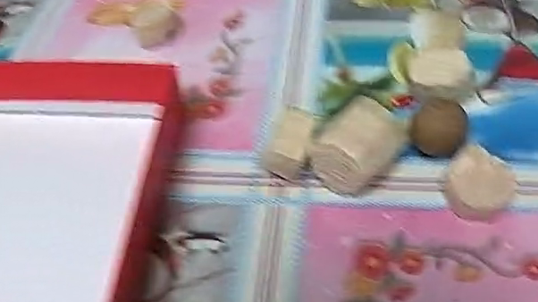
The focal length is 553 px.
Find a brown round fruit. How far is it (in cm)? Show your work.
Location: (439, 126)
Edges: (439, 99), (439, 159)
Apparent size = 159 − 99 = 60 px
Real size ≈ 2.2 cm
Depth = focal length × real size / apparent size = 553 × 2.2 / 60 = 20.3 cm
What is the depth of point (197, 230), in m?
0.191
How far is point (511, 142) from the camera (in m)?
0.206
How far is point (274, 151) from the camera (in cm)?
19.0
